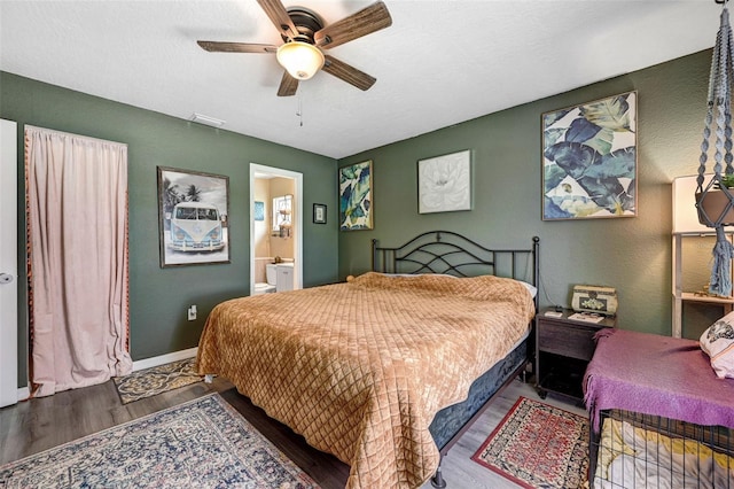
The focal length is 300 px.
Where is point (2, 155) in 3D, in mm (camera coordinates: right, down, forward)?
(-2750, -671, 2240)

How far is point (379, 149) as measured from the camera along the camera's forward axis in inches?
168

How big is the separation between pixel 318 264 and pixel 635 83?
13.2ft

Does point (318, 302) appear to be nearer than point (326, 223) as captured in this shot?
Yes

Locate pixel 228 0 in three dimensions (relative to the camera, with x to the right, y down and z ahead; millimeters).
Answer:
(-775, -1367, 1664)

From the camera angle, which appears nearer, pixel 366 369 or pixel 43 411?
pixel 366 369

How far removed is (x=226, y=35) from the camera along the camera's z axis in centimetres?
196

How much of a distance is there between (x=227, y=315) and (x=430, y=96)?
8.56 ft

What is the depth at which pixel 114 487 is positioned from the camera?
60.1 inches

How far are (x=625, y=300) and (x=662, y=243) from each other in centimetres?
50

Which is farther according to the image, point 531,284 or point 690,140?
point 531,284

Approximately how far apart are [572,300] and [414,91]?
7.58ft

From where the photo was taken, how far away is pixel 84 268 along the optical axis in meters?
2.63

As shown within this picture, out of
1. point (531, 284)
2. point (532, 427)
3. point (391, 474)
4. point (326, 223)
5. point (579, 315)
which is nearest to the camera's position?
point (391, 474)

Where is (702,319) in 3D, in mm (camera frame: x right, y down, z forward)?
(2408, 539, 2129)

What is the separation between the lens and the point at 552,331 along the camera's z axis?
2340 mm

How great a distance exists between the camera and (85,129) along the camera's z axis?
269cm

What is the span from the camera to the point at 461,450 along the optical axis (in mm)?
1769

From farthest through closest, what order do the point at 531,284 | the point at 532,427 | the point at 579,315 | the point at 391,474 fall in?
1. the point at 531,284
2. the point at 579,315
3. the point at 532,427
4. the point at 391,474

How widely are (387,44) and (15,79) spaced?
298 centimetres

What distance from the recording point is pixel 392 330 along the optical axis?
1760 mm

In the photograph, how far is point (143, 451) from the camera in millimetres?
1775

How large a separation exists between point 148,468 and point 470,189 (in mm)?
3452
